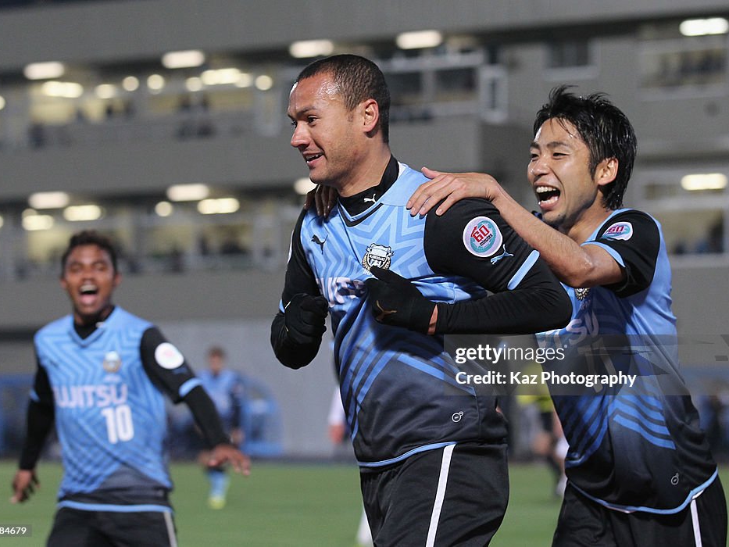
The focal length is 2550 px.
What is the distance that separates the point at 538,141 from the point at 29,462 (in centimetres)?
503

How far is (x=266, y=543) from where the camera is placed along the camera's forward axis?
23.6 meters

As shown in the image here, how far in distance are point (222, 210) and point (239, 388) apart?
3112 cm

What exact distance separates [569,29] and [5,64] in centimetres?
1837

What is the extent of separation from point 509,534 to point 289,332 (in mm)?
16138

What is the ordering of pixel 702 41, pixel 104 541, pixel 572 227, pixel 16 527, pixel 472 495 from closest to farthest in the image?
1. pixel 472 495
2. pixel 572 227
3. pixel 104 541
4. pixel 16 527
5. pixel 702 41

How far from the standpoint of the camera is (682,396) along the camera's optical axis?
889 centimetres

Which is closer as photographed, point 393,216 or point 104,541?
point 393,216

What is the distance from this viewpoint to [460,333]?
7.36 m

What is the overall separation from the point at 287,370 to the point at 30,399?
45.7m

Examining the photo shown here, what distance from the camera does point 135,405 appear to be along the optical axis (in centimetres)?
1253

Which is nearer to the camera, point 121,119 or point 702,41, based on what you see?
point 702,41

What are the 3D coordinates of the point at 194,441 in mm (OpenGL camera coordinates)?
(-3901, -3874, -58721)

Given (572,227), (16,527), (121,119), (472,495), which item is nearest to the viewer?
(472,495)

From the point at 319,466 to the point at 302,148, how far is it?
4492 centimetres

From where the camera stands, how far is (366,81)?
7965 millimetres

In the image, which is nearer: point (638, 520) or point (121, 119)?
point (638, 520)

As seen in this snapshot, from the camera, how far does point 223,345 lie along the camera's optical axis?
209ft

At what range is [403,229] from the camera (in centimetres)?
777

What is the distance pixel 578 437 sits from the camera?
895 centimetres

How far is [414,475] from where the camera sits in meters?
7.59

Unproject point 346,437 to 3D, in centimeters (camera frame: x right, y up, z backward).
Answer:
(-29, -261, -4053)

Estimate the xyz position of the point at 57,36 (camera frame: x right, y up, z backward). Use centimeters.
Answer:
(-875, 676, -7275)
